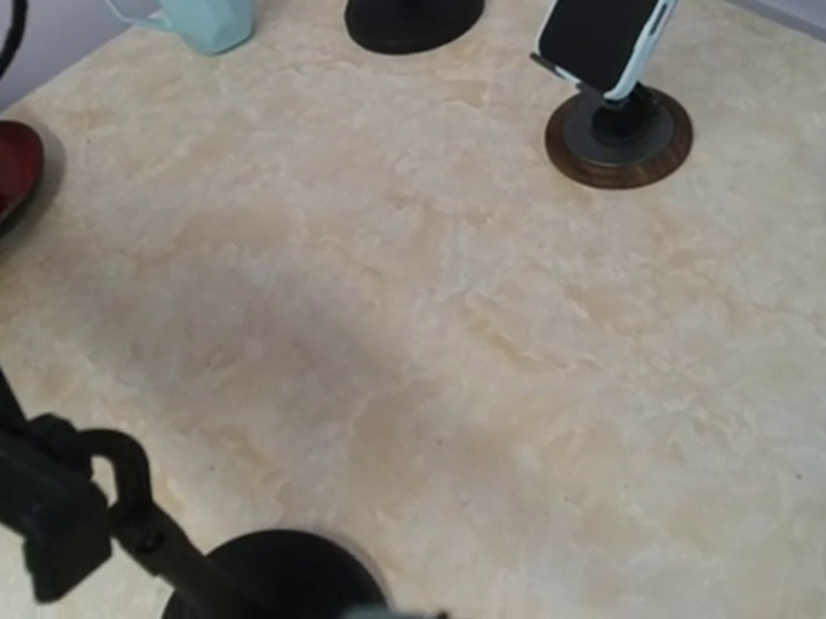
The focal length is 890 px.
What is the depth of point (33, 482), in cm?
21.6
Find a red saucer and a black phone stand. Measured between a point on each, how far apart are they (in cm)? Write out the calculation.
Red saucer: at (6, 149), depth ~ 69.4 cm
Black phone stand: at (627, 143), depth ~ 53.9 cm
Difference in the image plane ~ 45.9 cm
Depth difference = 69.4 - 53.9 = 15.5 cm
Total distance = sqrt(difference in the image plane**2 + depth difference**2) = sqrt(45.9**2 + 15.5**2) = 48.4 cm
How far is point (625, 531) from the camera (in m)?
0.386
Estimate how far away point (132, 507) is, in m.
0.276
